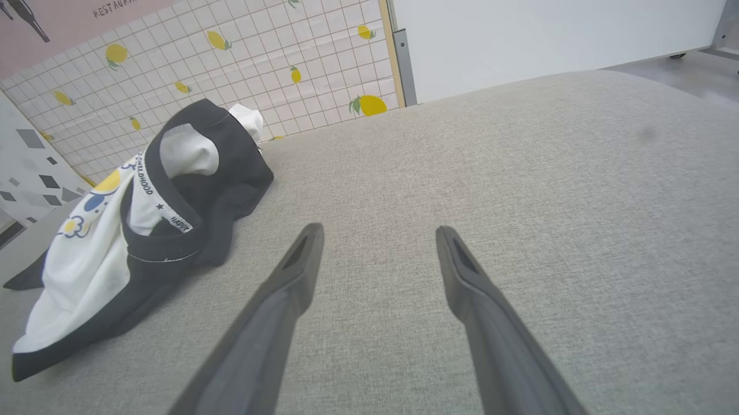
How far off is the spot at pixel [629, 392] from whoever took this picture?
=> That's 0.127 meters.
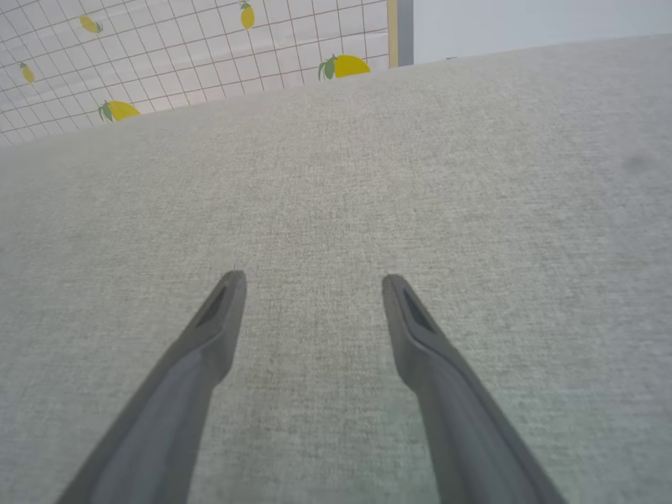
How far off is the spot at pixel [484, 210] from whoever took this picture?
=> That's 0.154 meters.
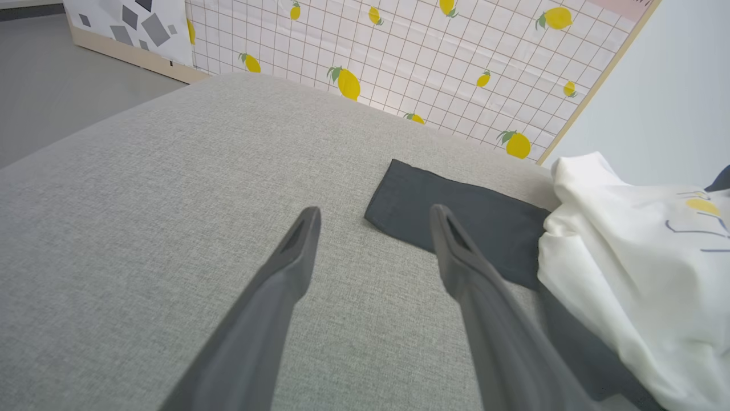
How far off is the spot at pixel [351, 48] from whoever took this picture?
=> That's 0.835 meters.
